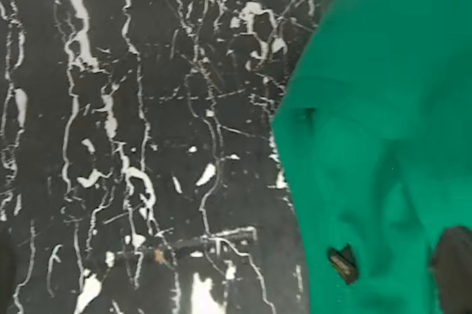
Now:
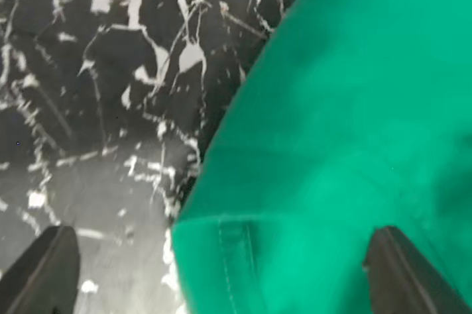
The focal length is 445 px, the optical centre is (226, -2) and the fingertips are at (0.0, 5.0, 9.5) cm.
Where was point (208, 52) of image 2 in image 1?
[287, 42]
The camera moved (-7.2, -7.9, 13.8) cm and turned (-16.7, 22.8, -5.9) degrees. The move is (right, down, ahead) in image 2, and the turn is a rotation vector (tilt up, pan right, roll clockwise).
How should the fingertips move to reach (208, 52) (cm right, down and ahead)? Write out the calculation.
Same point in image 1: (287, 42)
Lens distortion: small
With the camera's turn undone = (287, 42) rotated by (16.7, -22.8, 5.9) degrees = (107, -94)
Parallax in y = -94 − 52 = -146 px
Pixels from centre = -94 − (-2) = -92 px
Depth = (focal length × move down − pixels from centre × move ahead) / parallax = (445 × (-7.9) − (-92) × 13.8) / (-146) = (-3515.5 − (-1269.6)) / (-146) = -2245.9 / (-146) = 15.4 cm
Right of the camera ≈ -0.6 cm
Down from the camera ≈ 1.7 cm
Offset = (right, down, depth) − fingertips = (-0.6, 1.7, 15.4) − (0.0, 5.0, 9.5) = (-0.6, -3.3, 5.9) cm
Between the fingers? no
